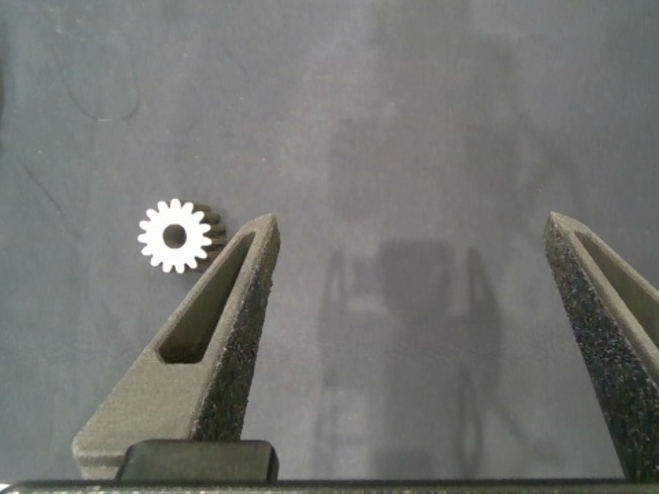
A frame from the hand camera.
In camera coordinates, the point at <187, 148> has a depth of 28.4 cm.
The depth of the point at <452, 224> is 26.4 cm.
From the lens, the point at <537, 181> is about 25.6 cm away.
